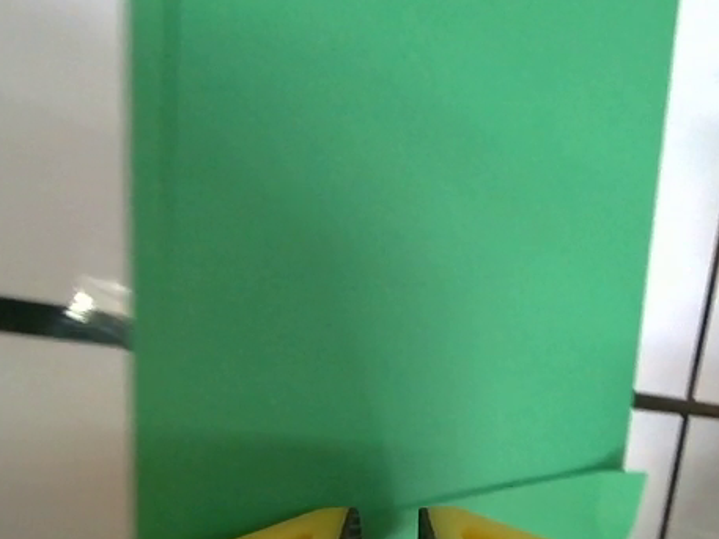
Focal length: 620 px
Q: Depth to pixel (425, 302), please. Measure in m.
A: 0.099 m.
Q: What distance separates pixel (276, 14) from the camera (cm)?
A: 8.2 cm.
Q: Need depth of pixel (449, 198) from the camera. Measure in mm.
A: 100 mm.
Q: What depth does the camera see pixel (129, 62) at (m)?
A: 0.073 m.
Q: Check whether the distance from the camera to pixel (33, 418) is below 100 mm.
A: Yes.
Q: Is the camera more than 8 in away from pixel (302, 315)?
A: No.
